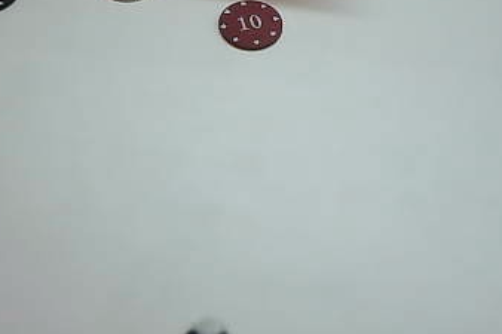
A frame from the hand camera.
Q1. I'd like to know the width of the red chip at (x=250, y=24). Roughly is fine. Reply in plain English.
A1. For the red chip at (x=250, y=24), the width is 4 cm.

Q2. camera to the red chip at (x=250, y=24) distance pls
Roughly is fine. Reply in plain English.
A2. The depth of the red chip at (x=250, y=24) is 40 cm.

